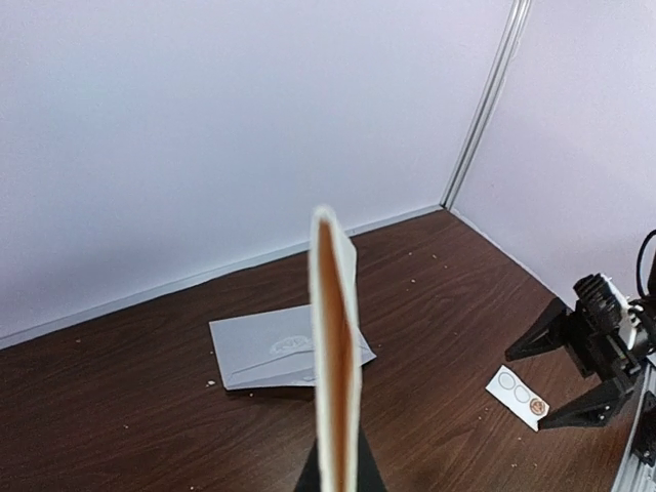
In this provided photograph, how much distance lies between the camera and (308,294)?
57.0 centimetres

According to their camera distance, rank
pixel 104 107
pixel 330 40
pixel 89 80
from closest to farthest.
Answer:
pixel 89 80 < pixel 104 107 < pixel 330 40

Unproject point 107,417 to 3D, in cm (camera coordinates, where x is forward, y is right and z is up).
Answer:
(32.9, -28.3, -19.9)

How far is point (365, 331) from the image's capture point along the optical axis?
53.4 cm

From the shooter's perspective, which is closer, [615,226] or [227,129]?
[227,129]

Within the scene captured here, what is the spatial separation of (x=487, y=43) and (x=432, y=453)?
843 millimetres

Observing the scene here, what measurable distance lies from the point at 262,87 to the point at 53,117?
28.1 cm

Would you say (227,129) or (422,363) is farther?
(422,363)

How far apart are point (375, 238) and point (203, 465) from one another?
1.812ft

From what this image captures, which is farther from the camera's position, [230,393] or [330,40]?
[330,40]

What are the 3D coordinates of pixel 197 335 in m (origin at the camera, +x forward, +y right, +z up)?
(0.459, -0.200, -0.113)

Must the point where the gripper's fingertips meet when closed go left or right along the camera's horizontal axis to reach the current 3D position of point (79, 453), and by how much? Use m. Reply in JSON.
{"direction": "left", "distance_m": 0.304}

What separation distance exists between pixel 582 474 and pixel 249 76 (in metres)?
0.772

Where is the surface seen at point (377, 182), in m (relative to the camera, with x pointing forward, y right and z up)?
(0.734, 0.088, 0.159)

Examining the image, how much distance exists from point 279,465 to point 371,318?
283 mm

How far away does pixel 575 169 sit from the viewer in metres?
0.664

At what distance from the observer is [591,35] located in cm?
52.1

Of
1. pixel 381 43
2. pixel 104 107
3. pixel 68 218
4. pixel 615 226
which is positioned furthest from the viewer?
pixel 615 226

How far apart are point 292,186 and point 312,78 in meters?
0.189

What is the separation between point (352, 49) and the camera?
1.583ft

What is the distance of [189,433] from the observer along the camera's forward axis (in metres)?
0.349

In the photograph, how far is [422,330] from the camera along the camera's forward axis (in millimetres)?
558

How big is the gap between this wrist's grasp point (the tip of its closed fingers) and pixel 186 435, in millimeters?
350

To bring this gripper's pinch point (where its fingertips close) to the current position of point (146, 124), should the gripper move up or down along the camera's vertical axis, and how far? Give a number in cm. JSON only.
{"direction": "up", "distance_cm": 21.7}

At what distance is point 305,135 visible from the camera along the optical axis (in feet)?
1.765

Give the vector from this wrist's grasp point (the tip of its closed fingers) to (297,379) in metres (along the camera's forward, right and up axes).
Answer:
(0.348, -0.054, -0.112)

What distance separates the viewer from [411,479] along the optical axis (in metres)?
0.359
